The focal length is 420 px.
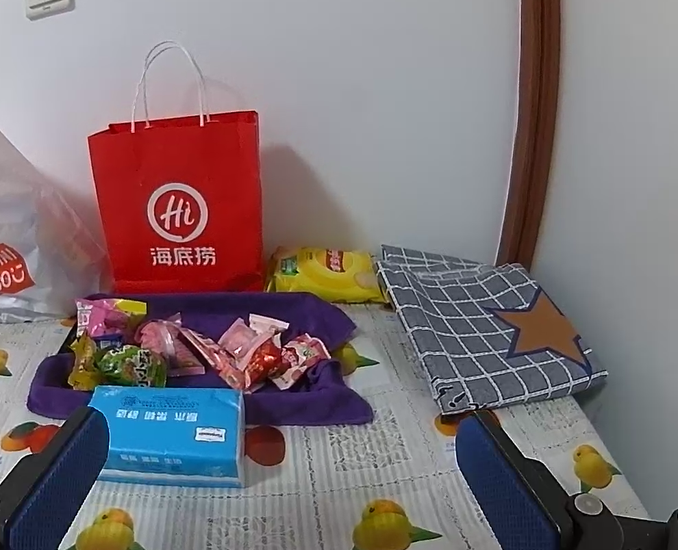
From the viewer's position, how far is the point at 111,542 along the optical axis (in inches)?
10.59

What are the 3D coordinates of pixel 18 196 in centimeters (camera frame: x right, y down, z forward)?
(-41.9, -11.1, 43.5)

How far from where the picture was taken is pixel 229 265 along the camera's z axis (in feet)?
1.868

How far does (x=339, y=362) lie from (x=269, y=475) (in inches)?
6.16

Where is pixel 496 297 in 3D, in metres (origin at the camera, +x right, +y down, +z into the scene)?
(0.253, 0.034, 0.641)

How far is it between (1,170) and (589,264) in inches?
33.25

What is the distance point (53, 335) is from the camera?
507 mm

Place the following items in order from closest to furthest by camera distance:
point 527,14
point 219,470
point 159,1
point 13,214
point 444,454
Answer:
1. point 219,470
2. point 444,454
3. point 13,214
4. point 159,1
5. point 527,14

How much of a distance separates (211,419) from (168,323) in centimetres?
17.6

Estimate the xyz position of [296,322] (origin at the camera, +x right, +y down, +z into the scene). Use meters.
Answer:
(-0.057, 0.064, 0.562)

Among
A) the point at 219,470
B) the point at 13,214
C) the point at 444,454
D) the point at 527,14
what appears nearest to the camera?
the point at 219,470

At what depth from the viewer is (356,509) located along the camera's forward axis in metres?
0.339

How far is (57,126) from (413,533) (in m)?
0.739

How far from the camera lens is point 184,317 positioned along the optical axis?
566 millimetres

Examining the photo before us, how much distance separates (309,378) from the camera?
1.512ft

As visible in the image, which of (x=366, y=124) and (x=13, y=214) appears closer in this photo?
(x=13, y=214)

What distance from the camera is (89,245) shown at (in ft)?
1.843

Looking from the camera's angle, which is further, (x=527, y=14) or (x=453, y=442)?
(x=527, y=14)

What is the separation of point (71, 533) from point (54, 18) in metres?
0.707

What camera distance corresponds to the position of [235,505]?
0.329m

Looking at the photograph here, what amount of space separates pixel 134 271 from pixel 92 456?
527 mm

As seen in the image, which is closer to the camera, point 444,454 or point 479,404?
point 444,454

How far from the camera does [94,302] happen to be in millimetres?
484
